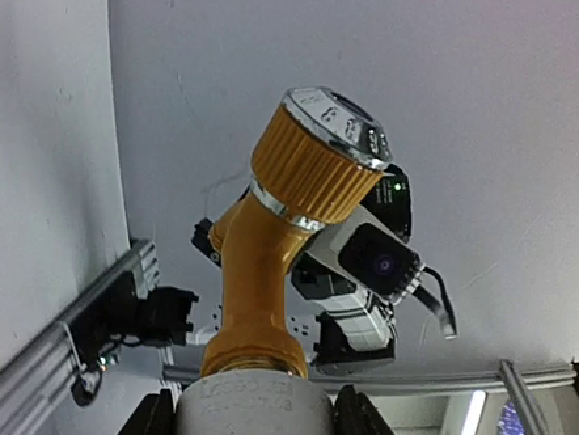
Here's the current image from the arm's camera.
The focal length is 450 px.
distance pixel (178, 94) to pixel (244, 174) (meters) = 0.178
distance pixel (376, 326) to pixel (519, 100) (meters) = 0.443
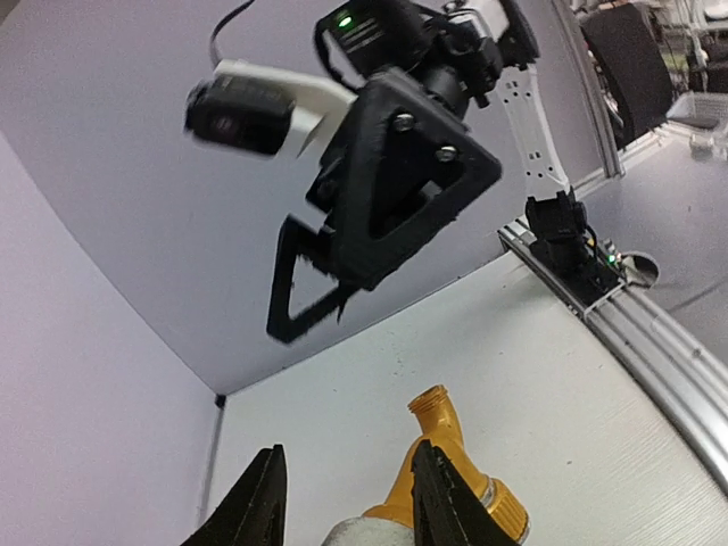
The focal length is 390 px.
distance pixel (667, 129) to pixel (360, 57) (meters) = 0.947
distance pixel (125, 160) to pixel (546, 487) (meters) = 0.827
